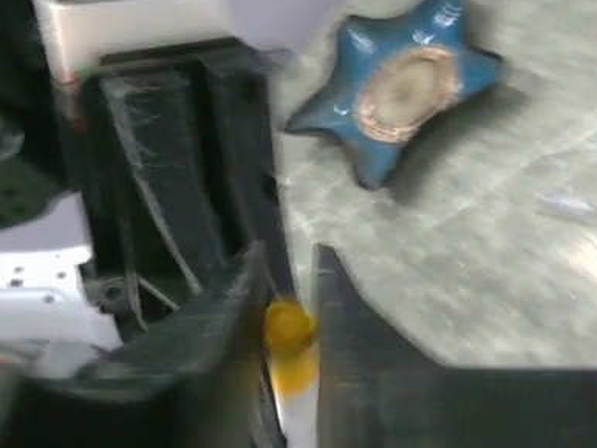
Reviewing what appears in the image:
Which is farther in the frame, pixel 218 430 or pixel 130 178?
pixel 130 178

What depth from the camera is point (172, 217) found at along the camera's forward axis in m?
0.186

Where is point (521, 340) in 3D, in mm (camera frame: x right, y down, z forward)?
(142, 74, 389)

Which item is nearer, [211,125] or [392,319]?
[211,125]

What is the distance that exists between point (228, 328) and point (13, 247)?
69.0 centimetres

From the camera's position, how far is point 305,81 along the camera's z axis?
0.669m

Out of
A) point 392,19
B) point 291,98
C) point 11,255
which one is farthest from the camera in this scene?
point 291,98

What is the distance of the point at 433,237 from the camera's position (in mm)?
467

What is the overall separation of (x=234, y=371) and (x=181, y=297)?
0.123 metres

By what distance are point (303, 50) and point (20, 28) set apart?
50.3 centimetres

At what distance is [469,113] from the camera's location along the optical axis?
497 millimetres

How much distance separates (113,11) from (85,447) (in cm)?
17.0

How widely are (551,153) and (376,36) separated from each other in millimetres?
223

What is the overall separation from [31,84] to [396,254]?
307mm

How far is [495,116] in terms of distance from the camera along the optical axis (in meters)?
0.478

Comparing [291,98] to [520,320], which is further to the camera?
[291,98]

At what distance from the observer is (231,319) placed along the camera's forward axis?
0.099 metres

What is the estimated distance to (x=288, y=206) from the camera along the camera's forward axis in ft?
1.938

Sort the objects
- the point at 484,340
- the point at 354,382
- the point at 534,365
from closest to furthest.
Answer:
1. the point at 354,382
2. the point at 534,365
3. the point at 484,340

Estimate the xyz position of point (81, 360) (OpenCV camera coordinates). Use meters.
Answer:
(-0.246, 0.154, 0.700)

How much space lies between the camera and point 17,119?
27.1 centimetres

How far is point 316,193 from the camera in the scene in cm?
57.4

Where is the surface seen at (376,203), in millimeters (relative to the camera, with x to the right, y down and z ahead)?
(67, -18, 520)
